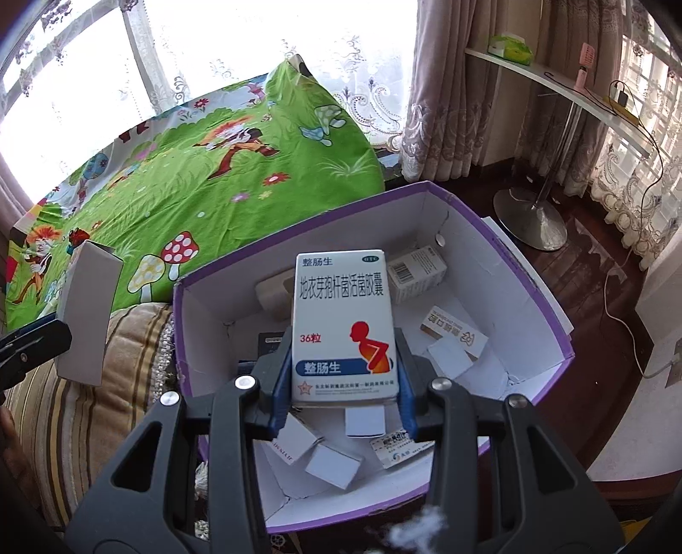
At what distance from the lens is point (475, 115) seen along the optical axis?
860mm

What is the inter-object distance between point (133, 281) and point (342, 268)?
0.292m

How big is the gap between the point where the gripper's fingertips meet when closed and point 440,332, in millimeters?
187

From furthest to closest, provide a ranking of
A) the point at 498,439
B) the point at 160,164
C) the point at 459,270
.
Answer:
the point at 160,164 → the point at 459,270 → the point at 498,439

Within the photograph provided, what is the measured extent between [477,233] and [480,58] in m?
0.886

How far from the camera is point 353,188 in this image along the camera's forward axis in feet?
0.950

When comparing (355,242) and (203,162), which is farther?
(203,162)

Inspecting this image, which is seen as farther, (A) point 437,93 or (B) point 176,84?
(A) point 437,93

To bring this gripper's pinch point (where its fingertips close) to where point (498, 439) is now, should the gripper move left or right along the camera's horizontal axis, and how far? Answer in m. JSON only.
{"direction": "right", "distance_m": 0.047}

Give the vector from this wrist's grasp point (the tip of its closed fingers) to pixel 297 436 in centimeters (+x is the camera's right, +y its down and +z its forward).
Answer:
(-4.6, 12.3, 7.4)

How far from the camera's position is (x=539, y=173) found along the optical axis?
1.137m

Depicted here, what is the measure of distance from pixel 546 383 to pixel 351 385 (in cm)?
18.0

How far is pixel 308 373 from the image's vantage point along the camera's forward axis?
9.1cm

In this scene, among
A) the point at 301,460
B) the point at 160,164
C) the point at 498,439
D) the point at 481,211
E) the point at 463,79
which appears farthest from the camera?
the point at 481,211

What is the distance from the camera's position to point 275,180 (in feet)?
1.042

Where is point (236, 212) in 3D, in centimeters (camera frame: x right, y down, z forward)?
(-13.0, -6.2, 29.0)

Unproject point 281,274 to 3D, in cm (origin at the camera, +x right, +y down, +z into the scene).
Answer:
(-7.0, 1.1, 28.2)

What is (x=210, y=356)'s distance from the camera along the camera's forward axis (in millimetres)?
238

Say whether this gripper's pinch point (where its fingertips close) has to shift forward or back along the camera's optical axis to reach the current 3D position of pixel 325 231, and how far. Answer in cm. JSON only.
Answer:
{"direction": "forward", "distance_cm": 14.4}

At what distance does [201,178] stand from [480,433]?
0.441 metres

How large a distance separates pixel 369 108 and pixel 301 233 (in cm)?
89.9

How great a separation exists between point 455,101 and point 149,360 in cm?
107.8

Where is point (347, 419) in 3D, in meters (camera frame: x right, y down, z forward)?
(0.002, 0.142, 0.211)

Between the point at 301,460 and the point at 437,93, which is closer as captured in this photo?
the point at 301,460

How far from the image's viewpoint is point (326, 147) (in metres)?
0.337

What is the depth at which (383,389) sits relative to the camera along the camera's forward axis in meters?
0.087

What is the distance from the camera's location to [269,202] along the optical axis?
0.291 meters
